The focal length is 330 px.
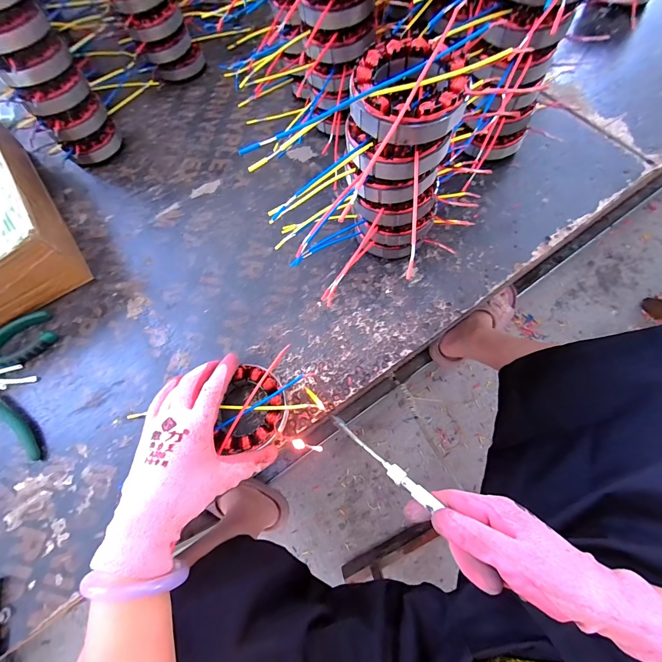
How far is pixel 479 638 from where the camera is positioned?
32.2 cm

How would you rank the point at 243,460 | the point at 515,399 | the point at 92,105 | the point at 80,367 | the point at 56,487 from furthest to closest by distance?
the point at 515,399, the point at 92,105, the point at 80,367, the point at 56,487, the point at 243,460

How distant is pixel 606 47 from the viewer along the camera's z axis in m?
0.520

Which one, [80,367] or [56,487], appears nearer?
[56,487]

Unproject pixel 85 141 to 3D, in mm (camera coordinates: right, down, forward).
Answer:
(-350, -271, 474)

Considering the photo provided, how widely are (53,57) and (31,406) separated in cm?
42.3

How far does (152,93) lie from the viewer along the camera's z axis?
0.557 m

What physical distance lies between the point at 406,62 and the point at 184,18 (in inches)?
17.98

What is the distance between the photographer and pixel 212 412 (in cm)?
29.1

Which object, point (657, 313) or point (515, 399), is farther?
point (657, 313)

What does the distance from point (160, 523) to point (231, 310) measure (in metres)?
0.231

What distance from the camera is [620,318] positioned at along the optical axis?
895 millimetres

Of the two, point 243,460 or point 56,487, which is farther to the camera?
point 56,487

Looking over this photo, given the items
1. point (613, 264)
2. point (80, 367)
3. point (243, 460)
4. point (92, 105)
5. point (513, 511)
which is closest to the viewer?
point (513, 511)

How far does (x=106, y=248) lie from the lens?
44.9 centimetres

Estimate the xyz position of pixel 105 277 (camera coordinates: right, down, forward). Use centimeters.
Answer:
(-29.2, -7.0, 43.1)

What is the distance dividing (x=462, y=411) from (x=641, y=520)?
1.724 feet

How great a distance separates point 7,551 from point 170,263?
1.107 feet

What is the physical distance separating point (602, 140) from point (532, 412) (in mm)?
403

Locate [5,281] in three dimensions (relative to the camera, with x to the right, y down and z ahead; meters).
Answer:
(-0.352, -0.053, 0.360)

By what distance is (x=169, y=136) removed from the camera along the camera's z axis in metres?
0.520

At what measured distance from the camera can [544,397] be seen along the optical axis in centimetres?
53.3

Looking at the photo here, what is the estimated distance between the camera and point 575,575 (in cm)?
22.3
